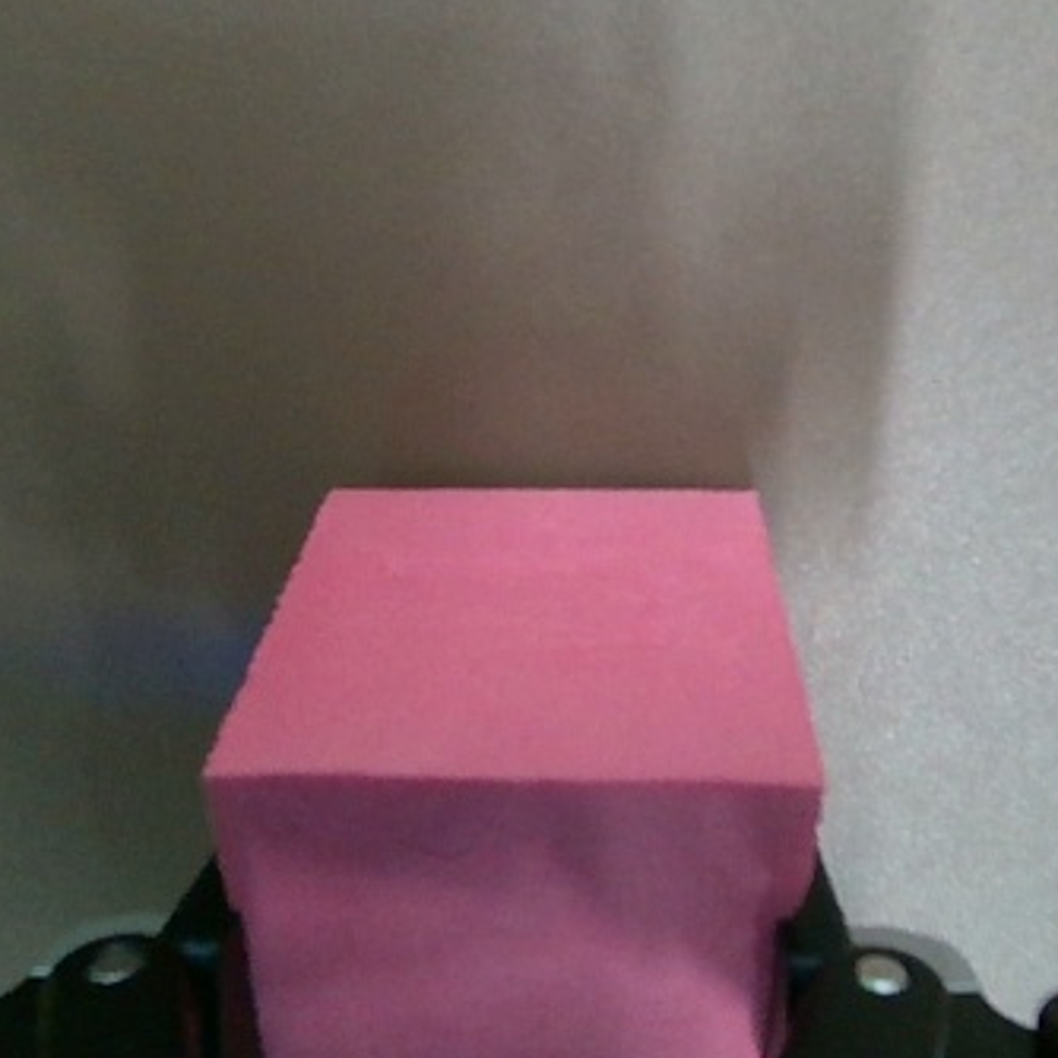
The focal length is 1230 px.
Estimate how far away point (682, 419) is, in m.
0.167
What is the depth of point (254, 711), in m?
0.122
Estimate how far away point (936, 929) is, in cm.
19.3
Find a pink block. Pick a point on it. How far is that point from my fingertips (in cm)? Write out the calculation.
Where the fingertips would meet: pixel (528, 899), depth ≈ 16.4 cm
Pink block: pixel (514, 771), depth ≈ 11.4 cm
Forward = object depth - fingertip depth = 11.4 - 16.4 = -5.0 cm
Right of the fingertips ≈ 0.2 cm
Down from the fingertips ≈ -3.1 cm
Distance = √(forward² + right² + down²) = √((-5.0)² + 0.2² + (-3.1)²) = 5.9 cm
